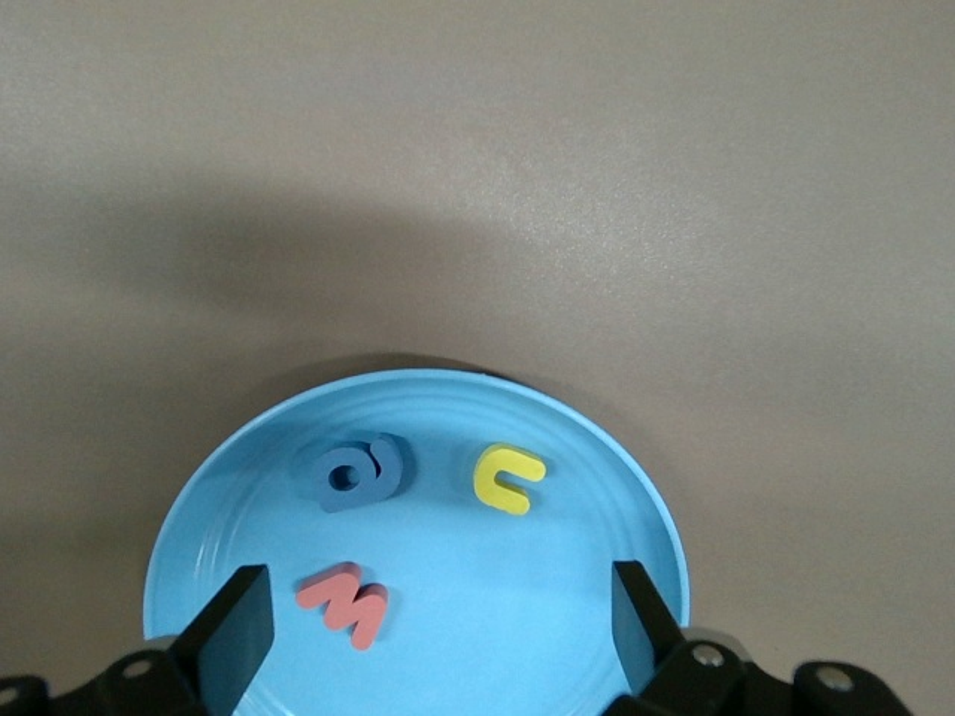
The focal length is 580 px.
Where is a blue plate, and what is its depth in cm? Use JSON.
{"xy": [496, 627], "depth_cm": 23.1}
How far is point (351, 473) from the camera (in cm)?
21.2
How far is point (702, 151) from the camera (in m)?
0.20
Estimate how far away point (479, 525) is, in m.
0.22
